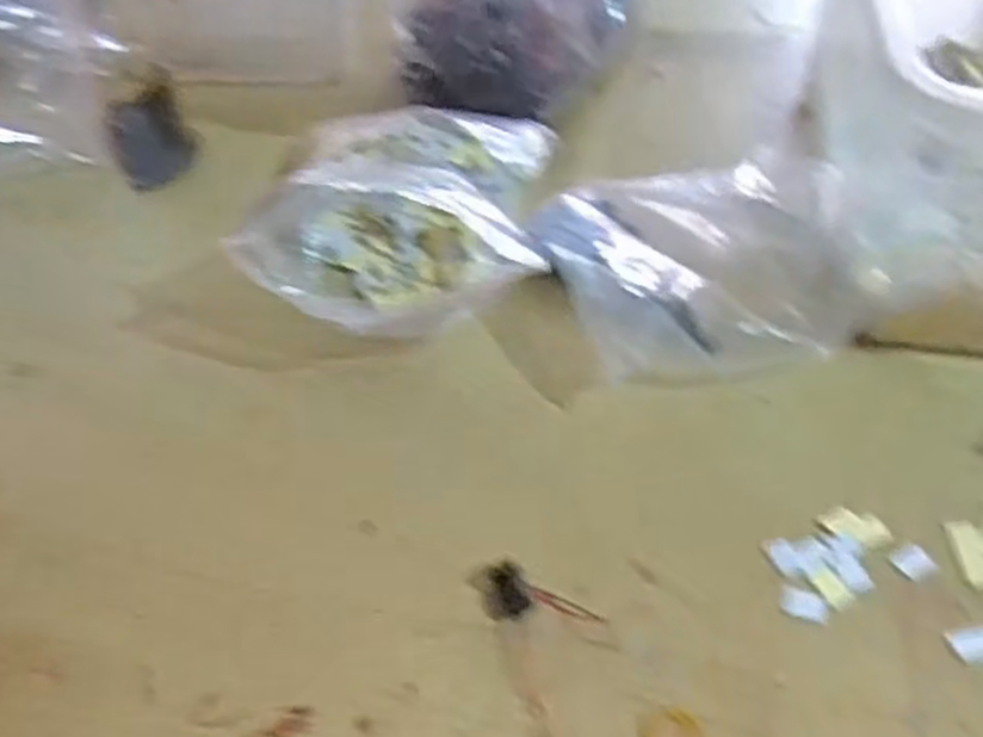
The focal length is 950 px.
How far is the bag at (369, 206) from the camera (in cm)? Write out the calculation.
Edge pixels: (225, 248), (536, 248)
Real size: about 15.9 cm
Apparent size = 536 - 225 = 311 px
Distance = focal length * real size / apparent size = 950 * 15.9 / 311 = 48.6 cm
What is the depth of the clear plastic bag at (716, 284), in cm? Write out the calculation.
Edge pixels: (567, 291), (840, 253)
Real size: about 13.5 cm
Apparent size = sqrt((840 - 567)^2 + (291 - 253)^2) = 276 px
Distance = focal length * real size / apparent size = 950 * 13.5 / 276 = 46.5 cm
